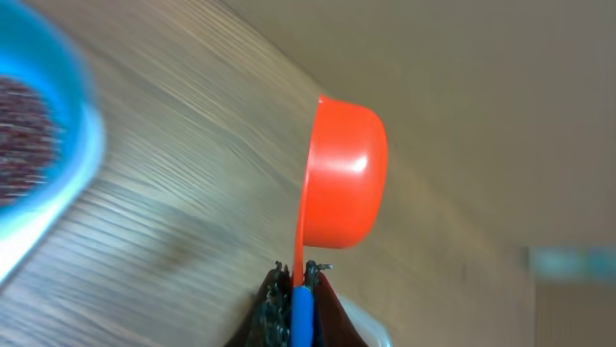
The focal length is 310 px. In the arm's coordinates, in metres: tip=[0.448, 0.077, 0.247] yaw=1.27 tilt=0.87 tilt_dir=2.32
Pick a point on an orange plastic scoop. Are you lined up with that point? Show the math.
Orange plastic scoop: pixel (347, 155)
Going straight down, the gripper lands at: (174, 274)
Error right in the picture: about 0.017 m
Error up in the picture: about 0.045 m
Picture right, in the arm's axes = (cos(yaw), sin(yaw)) = (cos(1.27), sin(1.27)) = (0.296, 0.955)
Picture up, in the arm's axes = (-sin(yaw), cos(yaw)) = (-0.955, 0.296)
Move = error right * picture right + error up * picture up = 0.017 * (0.296, 0.955) + 0.045 * (-0.955, 0.296) = (-0.038, 0.030) m
New position = tip + move = (0.448, 0.077) + (-0.038, 0.030) = (0.410, 0.107) m
Length of the move = sqrt((-0.038)^2 + 0.030^2) = 0.048 m
Lined up (within 0.02 m)? 0.048 >= 0.02, so no
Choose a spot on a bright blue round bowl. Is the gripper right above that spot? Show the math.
Bright blue round bowl: pixel (39, 59)
Going straight down, the gripper lands at: (174, 274)
Error right in the picture: about -0.124 m
Error up in the picture: about 0.154 m
Picture right, in the arm's axes = (cos(yaw), sin(yaw)) = (cos(1.27), sin(1.27)) = (0.296, 0.955)
Picture up, in the arm's axes = (-sin(yaw), cos(yaw)) = (-0.955, 0.296)
Move = error right * picture right + error up * picture up = -0.124 * (0.296, 0.955) + 0.154 * (-0.955, 0.296) = (-0.184, -0.073) m
New position = tip + move = (0.448, 0.077) + (-0.184, -0.073) = (0.264, 0.004) m
Length of the move = sqrt((-0.184)^2 + (-0.073)^2) = 0.198 m
Lined up (within 0.02 m)? 0.198 >= 0.02, so no
